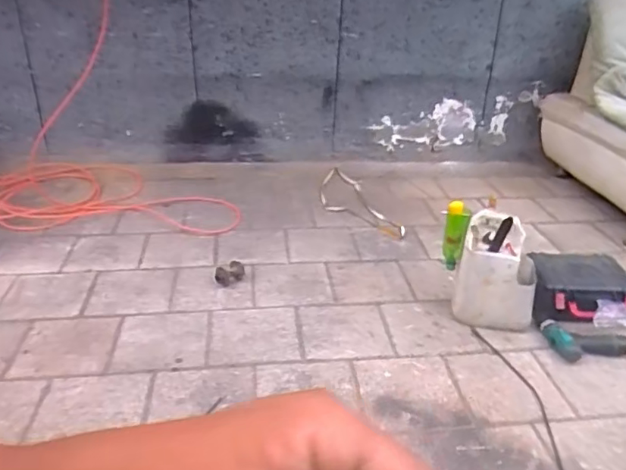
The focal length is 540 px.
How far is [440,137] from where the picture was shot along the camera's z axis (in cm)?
241.7

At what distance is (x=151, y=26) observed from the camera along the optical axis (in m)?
1.99

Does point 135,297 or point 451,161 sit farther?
point 451,161

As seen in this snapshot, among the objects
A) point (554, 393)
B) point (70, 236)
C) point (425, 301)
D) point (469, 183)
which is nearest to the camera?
point (554, 393)

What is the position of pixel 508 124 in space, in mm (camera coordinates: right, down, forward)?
(874, -494, 2409)

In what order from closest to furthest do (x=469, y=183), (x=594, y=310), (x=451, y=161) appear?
(x=594, y=310)
(x=469, y=183)
(x=451, y=161)

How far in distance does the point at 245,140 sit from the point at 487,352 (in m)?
1.39

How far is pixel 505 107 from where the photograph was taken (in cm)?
234.0

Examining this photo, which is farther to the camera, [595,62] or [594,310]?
[595,62]

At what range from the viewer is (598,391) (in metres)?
1.27

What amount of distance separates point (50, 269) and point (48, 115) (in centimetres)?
84.8

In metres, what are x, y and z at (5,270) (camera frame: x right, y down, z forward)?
(-0.938, 0.108, 1.642)

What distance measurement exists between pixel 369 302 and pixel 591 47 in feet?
4.58

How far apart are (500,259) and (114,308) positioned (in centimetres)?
105.2

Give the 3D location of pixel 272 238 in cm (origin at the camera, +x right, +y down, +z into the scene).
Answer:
(-13.9, 1.2, 184.5)

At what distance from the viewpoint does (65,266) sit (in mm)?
1683

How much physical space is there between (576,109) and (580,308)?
1.06 m

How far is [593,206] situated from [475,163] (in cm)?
51.2

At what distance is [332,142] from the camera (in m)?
2.39

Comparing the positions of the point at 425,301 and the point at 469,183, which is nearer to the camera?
the point at 425,301

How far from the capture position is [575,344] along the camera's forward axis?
4.478 ft

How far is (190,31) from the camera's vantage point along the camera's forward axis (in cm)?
197.4

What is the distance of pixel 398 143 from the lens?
2.40m
